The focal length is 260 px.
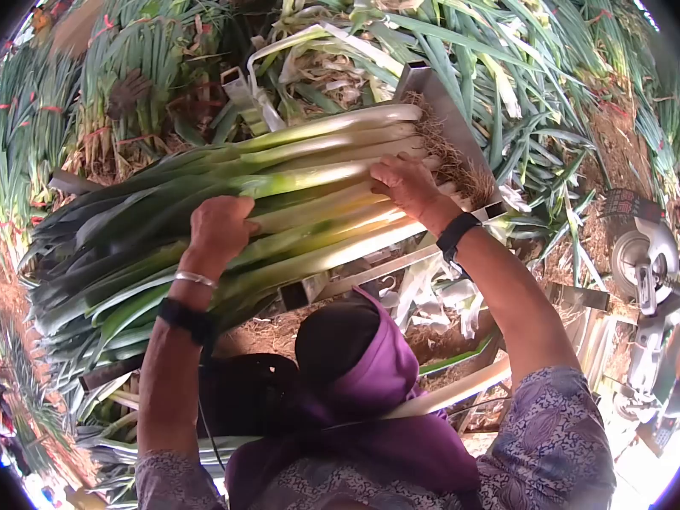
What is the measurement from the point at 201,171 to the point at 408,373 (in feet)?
1.41

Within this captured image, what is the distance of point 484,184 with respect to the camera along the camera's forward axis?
347 mm

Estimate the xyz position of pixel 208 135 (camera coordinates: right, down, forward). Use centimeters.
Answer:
(-40.3, -36.1, 66.4)

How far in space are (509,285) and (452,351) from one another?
21.44 inches

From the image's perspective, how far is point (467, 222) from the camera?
0.972 feet

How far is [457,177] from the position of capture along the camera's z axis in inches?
15.63

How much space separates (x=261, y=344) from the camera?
685mm

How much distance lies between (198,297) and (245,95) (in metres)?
0.26

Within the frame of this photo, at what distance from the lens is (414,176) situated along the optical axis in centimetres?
34.5

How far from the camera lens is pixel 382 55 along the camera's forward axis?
533mm

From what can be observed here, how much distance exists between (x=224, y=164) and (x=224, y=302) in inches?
8.61

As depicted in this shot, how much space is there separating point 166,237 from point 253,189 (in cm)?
15.3

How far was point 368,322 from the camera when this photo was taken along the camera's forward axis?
0.27m

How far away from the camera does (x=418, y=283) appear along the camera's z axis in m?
0.64

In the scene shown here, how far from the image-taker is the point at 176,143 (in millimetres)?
609

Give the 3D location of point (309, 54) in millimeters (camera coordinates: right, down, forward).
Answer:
(-92, -595, 608)

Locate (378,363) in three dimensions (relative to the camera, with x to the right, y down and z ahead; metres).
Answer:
(0.039, 0.111, 0.250)

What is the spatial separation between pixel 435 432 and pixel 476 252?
0.21 meters
